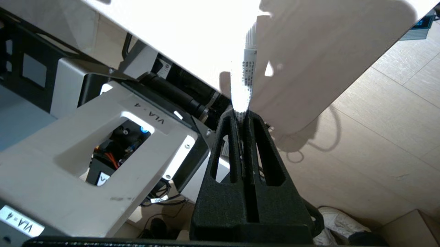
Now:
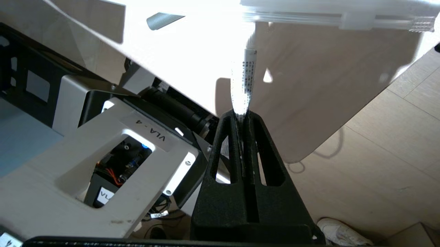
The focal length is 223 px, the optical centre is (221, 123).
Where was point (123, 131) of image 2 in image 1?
[121, 114]
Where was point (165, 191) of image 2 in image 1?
[164, 176]
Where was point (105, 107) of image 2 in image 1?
[103, 90]
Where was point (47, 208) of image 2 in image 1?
[47, 184]
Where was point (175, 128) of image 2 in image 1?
[174, 111]
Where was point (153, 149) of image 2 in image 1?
[152, 132]
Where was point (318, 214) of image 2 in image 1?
[317, 203]
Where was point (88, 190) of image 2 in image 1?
[88, 174]
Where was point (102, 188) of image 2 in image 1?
[102, 173]
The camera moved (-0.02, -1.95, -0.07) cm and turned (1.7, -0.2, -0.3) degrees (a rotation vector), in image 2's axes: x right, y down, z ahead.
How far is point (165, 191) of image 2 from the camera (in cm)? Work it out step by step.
In image 1: (164, 176)
Lens distortion: small
Corrected for the turn = (164, 176) rotated by (-1.7, 0.2, 0.3) degrees = (164, 183)
Parallax in y = 183 - 191 = -8 px, too small to triangulate
Depth by eye ≈ 46.5 cm
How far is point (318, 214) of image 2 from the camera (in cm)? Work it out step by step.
In image 1: (317, 203)
Lens distortion: small
Corrected for the turn = (317, 203) rotated by (-1.7, 0.2, 0.3) degrees = (319, 211)
Parallax in y = 211 - 214 = -3 px, too small to triangulate
Depth by eye ≈ 120.6 cm
